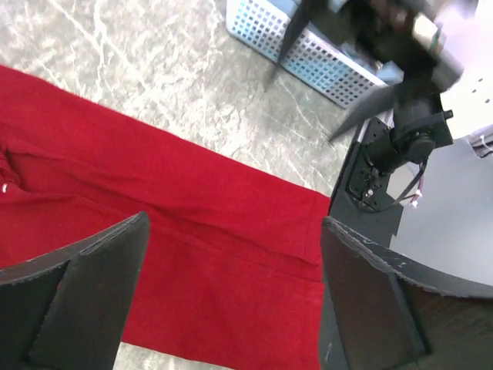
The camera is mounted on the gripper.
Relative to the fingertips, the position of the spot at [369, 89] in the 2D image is higher.
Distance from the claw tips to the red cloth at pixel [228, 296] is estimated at 23 cm.
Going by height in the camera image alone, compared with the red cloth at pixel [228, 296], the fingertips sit higher.
